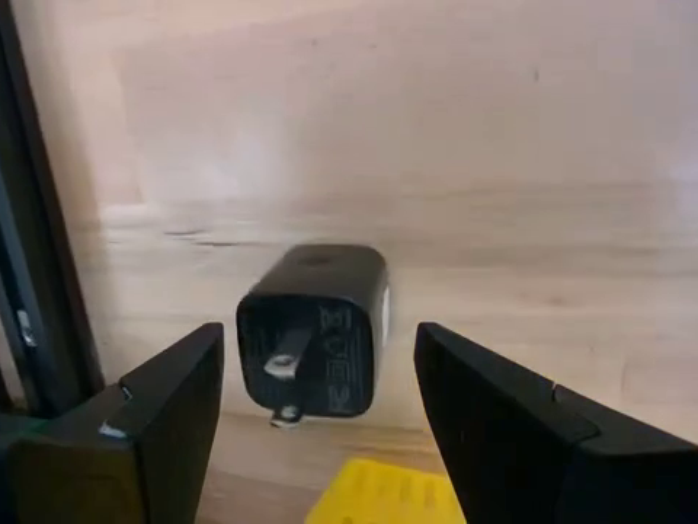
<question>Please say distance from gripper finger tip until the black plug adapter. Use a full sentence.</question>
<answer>Measured from the fingertips, the black plug adapter is 1 cm away.</answer>
